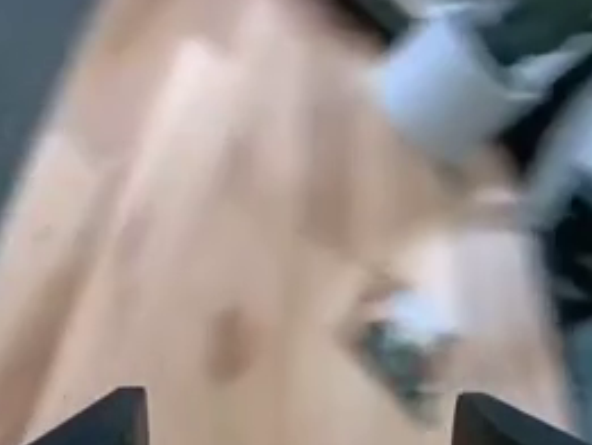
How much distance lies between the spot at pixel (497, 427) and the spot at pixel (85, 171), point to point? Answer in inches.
approximately 9.3 inches
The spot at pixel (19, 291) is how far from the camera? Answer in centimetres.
approximately 23.8 centimetres
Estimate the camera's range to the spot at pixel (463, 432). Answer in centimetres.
approximately 10.3 centimetres
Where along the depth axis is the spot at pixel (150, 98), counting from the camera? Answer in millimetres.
approximately 357 millimetres
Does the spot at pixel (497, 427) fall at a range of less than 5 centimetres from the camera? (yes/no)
no
